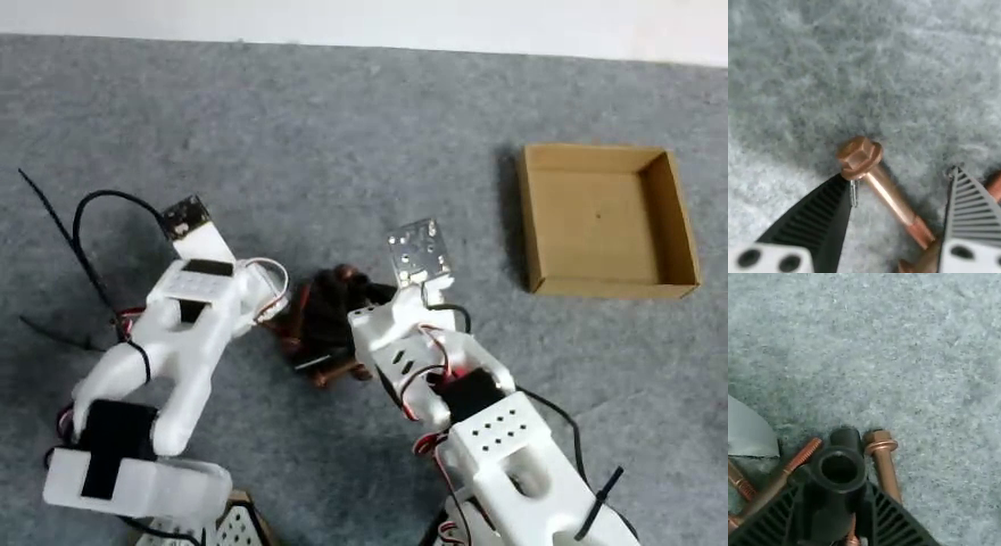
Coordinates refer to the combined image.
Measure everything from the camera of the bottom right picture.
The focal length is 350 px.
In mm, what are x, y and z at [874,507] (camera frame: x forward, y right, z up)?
(112, 3, -32)

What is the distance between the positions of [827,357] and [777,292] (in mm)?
81

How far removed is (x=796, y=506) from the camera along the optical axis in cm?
11.1

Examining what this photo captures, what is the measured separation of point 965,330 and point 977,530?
0.135 metres

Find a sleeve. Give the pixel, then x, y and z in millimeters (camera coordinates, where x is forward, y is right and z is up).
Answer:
[839,468], at (126, -9, -21)

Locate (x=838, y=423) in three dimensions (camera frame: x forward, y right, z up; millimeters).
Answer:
(220, -16, -9)

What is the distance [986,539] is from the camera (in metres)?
0.181

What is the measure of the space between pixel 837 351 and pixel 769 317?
0.210 feet

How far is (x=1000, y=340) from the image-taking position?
0.243 metres

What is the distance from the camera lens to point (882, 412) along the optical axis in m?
0.222

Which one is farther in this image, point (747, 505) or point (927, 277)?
point (927, 277)

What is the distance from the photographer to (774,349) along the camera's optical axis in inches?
10.03

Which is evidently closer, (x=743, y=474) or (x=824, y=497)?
(x=824, y=497)

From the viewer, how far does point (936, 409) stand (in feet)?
0.723

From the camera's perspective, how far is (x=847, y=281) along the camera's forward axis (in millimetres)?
284

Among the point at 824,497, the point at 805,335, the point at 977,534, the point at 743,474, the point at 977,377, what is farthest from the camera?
the point at 805,335

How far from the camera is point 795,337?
0.851 ft

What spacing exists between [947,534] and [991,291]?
0.585ft
